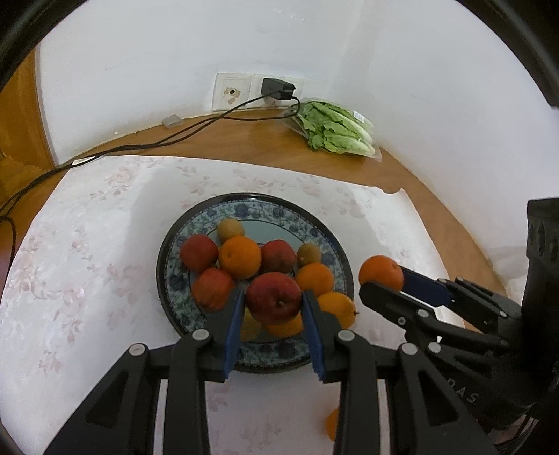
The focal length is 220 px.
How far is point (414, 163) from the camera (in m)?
0.501
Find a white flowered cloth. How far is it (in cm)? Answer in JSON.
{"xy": [87, 280], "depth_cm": 14.1}
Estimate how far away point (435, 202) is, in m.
0.453
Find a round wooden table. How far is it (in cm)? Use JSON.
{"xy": [245, 140], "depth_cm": 34.9}
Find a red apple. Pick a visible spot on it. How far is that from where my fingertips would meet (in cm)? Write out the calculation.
Where the fingertips would meet: at (270, 296), depth ≈ 13.1 cm
Red apple: at (273, 297), depth ≈ 10.8 cm
Ahead = object depth - fingertip depth = 10.8 - 13.1 = -2.3 cm
Right of the fingertips ≈ 0.2 cm
Down from the fingertips ≈ -0.6 cm
Straight-line distance = sqrt(ahead^2 + right^2 + down^2) = sqrt((-2.3)^2 + 0.2^2 + (-0.6)^2) = 2.4 cm
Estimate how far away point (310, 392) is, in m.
0.142
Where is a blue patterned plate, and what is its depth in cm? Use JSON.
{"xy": [280, 213], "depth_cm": 23.5}
